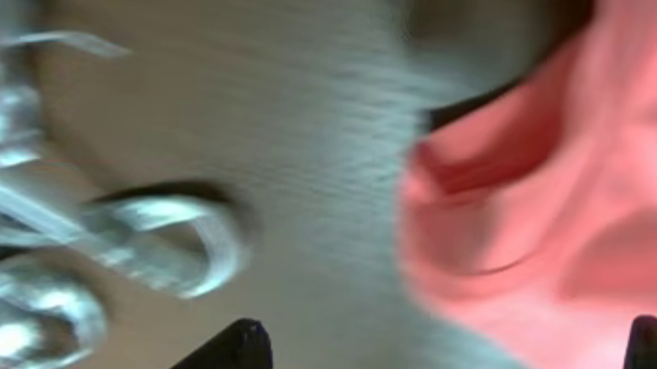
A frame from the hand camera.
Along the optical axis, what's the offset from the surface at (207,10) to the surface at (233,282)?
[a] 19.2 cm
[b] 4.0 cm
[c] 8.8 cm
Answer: [b] 4.0 cm
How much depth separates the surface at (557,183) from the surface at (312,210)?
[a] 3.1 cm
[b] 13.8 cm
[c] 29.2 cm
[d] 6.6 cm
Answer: [a] 3.1 cm
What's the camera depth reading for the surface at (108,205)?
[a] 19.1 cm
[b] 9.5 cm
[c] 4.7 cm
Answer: [a] 19.1 cm
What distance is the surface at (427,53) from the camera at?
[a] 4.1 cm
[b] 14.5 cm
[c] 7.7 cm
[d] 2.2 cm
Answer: [b] 14.5 cm
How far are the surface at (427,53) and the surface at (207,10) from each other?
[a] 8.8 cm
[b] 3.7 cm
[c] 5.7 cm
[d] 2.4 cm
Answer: [c] 5.7 cm
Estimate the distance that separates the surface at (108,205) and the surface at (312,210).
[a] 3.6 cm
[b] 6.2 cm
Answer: [b] 6.2 cm
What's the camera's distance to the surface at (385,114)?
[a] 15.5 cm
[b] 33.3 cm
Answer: [a] 15.5 cm
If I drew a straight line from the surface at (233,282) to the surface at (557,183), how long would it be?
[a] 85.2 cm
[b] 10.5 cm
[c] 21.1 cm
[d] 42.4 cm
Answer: [b] 10.5 cm
